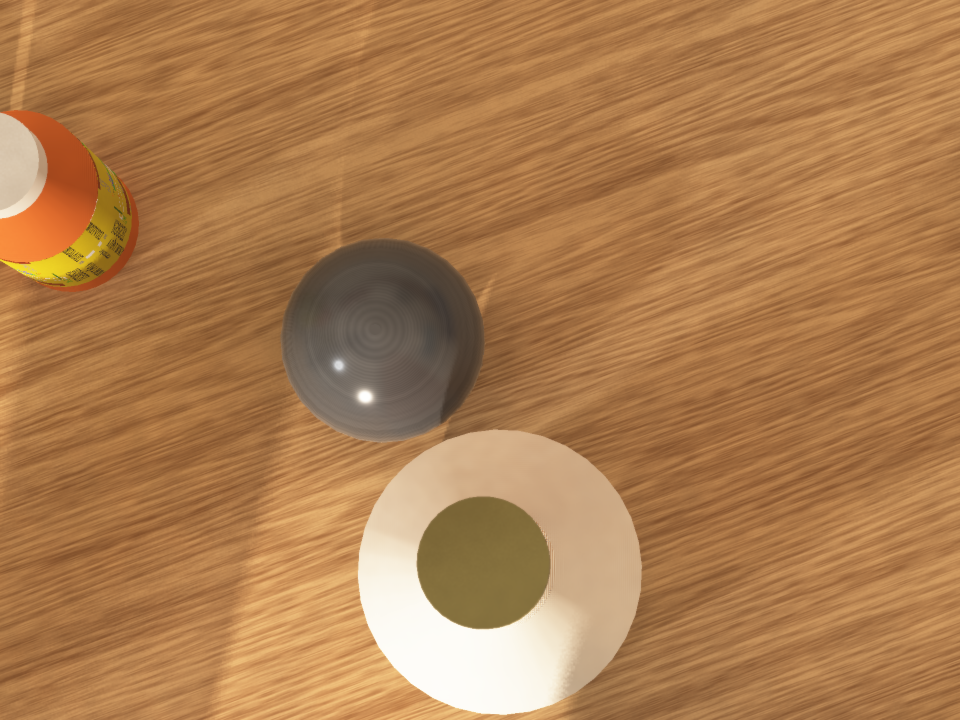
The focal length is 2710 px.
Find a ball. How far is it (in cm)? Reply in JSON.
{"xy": [382, 340], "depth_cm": 85.3}
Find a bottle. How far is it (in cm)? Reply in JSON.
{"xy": [499, 572], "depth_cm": 61.1}
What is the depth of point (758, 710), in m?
0.90
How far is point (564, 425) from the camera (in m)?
0.92
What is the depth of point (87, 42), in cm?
93.4
